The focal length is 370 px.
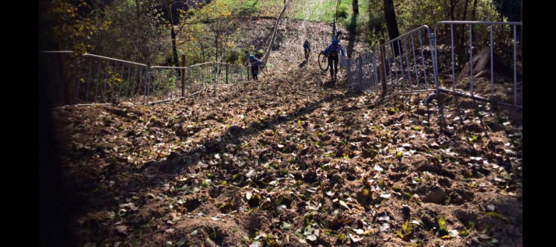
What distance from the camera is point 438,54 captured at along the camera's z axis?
1118 centimetres

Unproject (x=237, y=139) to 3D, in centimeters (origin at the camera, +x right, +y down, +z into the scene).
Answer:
(-68, 27, 618)

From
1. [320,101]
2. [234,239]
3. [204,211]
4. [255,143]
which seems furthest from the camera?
[320,101]

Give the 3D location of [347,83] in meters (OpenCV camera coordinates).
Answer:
(2.51, -1.43, 13.15)

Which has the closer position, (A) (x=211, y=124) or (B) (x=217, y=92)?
(A) (x=211, y=124)

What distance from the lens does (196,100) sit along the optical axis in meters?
11.1

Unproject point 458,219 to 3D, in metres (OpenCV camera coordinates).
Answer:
(1.63, 0.87, 3.31)

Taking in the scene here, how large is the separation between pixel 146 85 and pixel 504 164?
900 cm

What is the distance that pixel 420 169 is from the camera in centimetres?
423

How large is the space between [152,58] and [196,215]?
47.4ft

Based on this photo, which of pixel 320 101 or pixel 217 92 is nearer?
pixel 320 101

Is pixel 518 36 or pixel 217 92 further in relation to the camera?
pixel 217 92

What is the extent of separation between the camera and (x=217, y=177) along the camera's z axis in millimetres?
4699

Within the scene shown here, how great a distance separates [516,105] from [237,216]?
160 inches

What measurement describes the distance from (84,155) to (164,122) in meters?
2.40

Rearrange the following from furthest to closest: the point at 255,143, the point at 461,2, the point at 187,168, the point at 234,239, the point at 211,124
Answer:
the point at 461,2, the point at 211,124, the point at 255,143, the point at 187,168, the point at 234,239

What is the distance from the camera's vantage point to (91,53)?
11703 mm

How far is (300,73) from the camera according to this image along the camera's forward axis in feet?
57.0

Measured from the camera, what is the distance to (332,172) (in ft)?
14.7

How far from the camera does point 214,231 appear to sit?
3268 mm

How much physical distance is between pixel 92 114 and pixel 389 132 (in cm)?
527

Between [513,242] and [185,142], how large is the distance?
4849 mm

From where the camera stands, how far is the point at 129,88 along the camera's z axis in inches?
391
